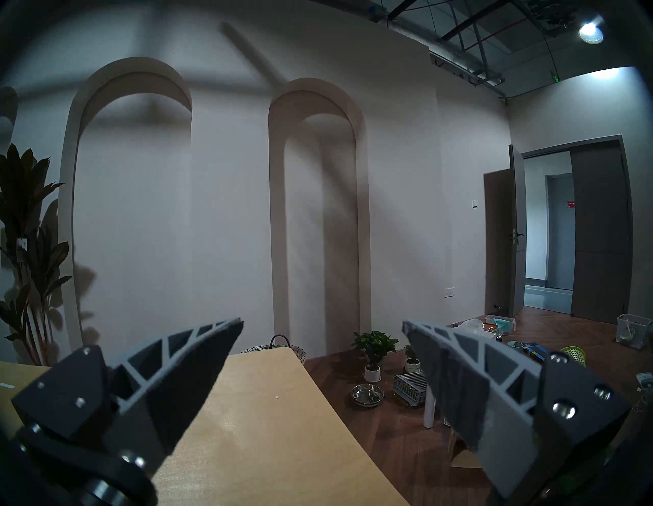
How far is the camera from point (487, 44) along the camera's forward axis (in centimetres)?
317.3

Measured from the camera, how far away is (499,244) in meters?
3.165

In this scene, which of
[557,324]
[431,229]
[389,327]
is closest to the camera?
[389,327]

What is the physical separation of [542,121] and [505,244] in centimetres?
189.3

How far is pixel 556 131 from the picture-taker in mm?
2739

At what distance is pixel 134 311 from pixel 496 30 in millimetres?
5717

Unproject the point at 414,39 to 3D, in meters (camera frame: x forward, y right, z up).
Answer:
(2.241, 0.958, 2.228)

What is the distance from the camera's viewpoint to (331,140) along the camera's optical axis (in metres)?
2.073

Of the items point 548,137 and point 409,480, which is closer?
point 409,480

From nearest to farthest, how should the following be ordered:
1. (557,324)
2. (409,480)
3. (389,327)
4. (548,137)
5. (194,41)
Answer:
(409,480), (194,41), (389,327), (557,324), (548,137)

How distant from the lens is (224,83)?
1521 mm

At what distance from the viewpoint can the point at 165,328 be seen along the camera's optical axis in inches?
62.72

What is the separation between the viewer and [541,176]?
14.296 feet

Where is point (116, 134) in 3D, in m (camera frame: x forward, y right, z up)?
(1.416, -1.379, 0.792)

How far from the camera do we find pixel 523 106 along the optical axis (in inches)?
122.75

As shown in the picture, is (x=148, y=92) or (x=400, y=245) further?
(x=400, y=245)

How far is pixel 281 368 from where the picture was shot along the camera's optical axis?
1.369 feet

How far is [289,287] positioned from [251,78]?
1547 millimetres

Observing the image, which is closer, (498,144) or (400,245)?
(400,245)

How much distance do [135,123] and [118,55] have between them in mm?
486

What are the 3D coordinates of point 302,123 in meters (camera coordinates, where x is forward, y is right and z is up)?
(1.960, -0.168, 1.053)

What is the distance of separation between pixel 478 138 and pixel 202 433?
3.889 m

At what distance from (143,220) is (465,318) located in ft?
11.055
